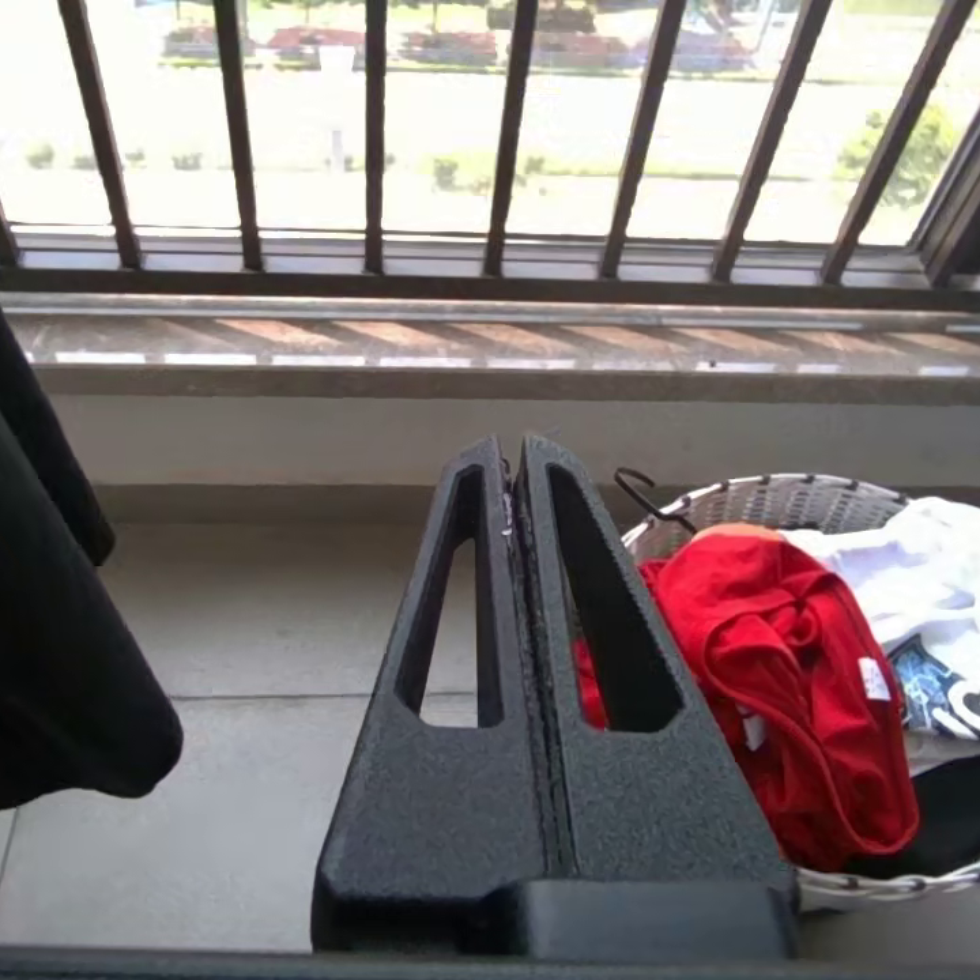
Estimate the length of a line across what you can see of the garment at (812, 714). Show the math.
Real size ~ 23.3 cm
Edges: (720, 535), (884, 853)
Size in pixels = sqrt((884 - 720)**2 + (853 - 535)**2) = 358 px
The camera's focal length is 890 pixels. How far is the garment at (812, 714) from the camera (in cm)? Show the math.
Distance from the camera = focal length * real size / size in pixels = 890 * 23.3 / 358 = 57.9 cm
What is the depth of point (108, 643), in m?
0.336
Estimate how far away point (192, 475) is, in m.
1.043
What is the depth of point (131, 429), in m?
0.981
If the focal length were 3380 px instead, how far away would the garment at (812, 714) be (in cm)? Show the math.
Distance from the camera = focal length * real size / size in pixels = 3380 * 23.3 / 358 = 220.0 cm
